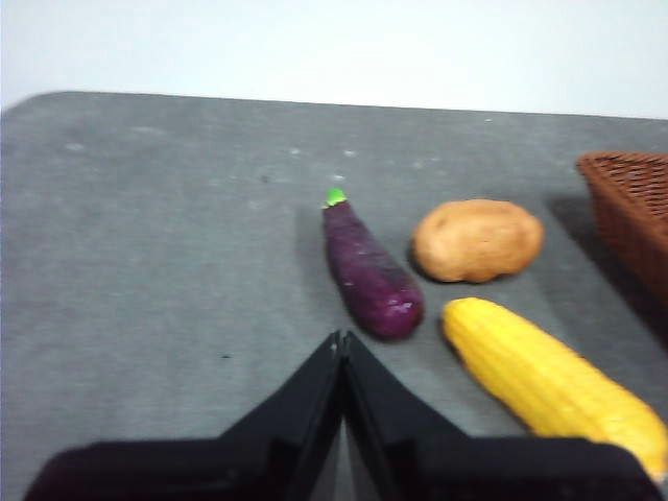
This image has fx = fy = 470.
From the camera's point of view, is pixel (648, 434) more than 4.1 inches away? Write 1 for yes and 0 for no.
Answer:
1
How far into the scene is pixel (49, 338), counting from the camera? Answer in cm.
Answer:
approximately 28.2 centimetres
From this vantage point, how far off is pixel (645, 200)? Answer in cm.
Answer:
approximately 44.5 centimetres
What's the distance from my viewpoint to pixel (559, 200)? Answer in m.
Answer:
approximately 0.491 metres
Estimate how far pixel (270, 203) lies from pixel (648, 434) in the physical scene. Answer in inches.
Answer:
approximately 13.3 inches
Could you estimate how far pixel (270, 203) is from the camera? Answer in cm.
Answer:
approximately 44.6 centimetres
